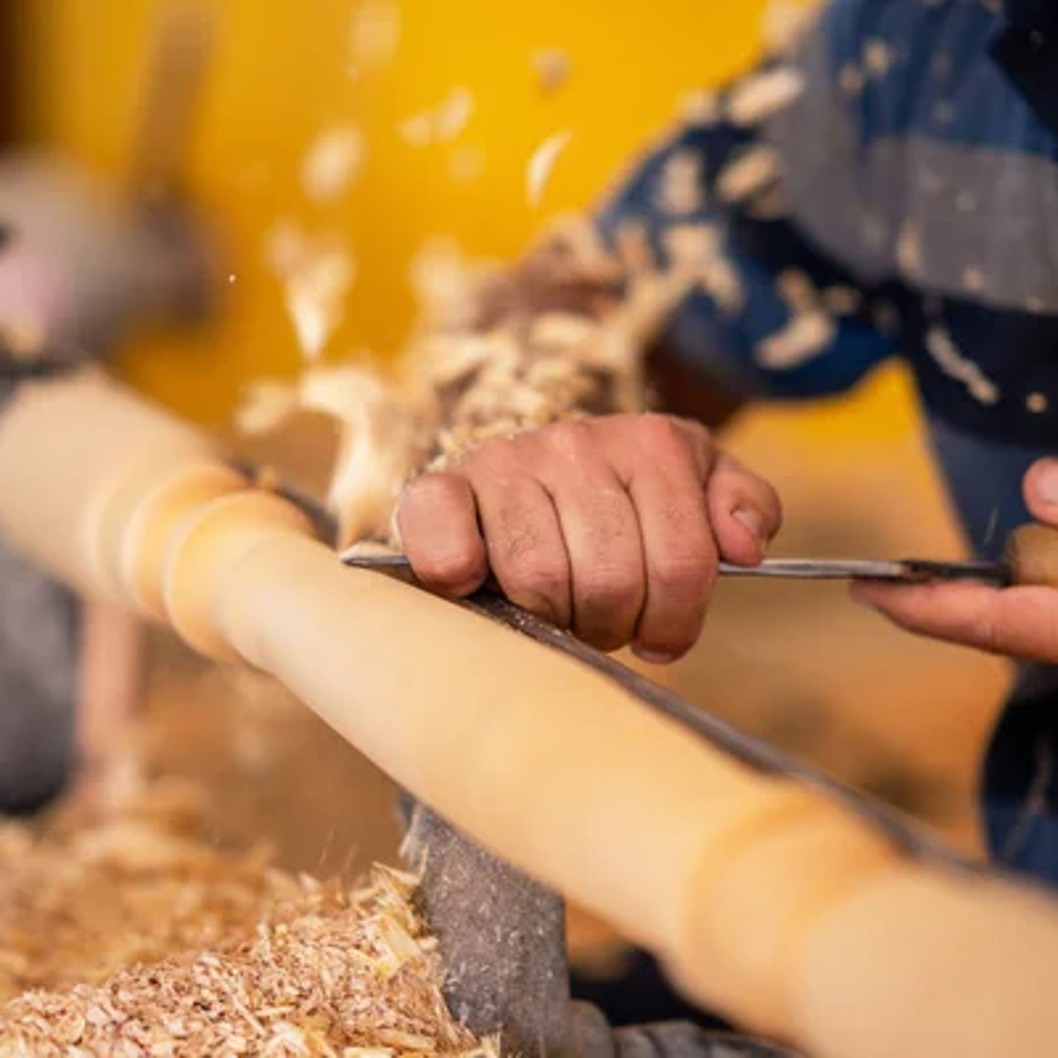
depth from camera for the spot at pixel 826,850 449 mm
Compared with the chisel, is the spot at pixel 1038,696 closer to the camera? no
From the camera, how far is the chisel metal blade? 595 mm
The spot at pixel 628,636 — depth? 581 mm
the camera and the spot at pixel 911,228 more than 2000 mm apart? no
